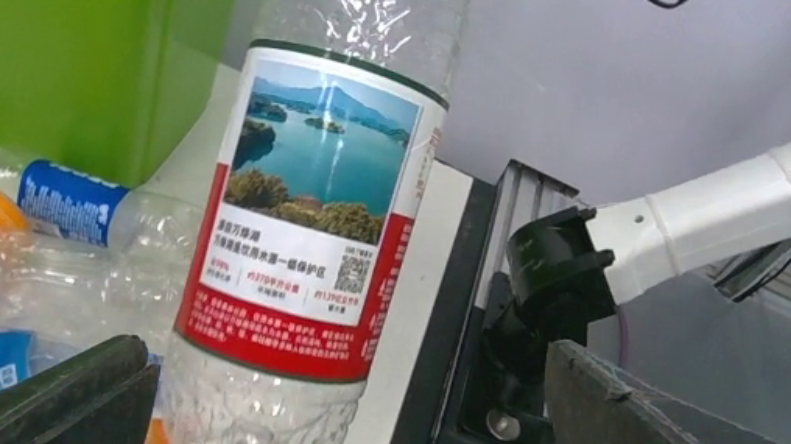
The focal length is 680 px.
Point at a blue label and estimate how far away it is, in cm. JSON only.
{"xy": [70, 200], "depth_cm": 50.3}
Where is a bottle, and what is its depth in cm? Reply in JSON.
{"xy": [327, 153], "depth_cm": 18.6}
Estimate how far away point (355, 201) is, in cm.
19.0
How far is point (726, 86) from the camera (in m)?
0.709
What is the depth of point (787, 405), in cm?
69.8
